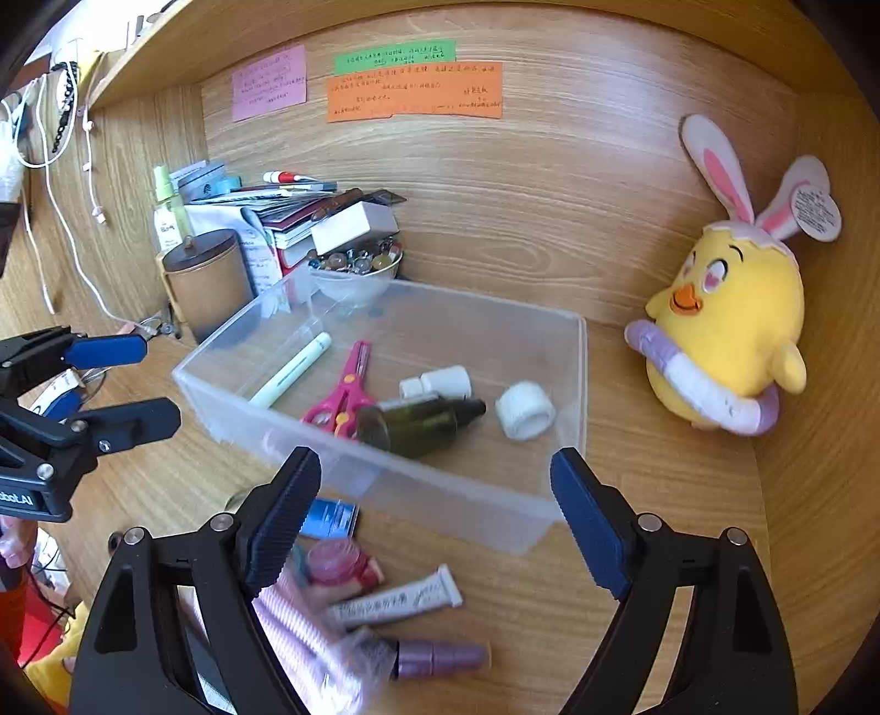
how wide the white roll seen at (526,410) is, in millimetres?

around 38 mm

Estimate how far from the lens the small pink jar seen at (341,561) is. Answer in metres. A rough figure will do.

around 0.16 m

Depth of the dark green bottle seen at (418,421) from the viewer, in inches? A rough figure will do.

around 8 in

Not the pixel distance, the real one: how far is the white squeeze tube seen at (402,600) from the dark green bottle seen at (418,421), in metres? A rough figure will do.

around 0.11 m

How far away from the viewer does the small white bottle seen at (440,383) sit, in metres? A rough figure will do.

around 0.25 m

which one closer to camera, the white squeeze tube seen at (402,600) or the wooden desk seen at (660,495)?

the white squeeze tube

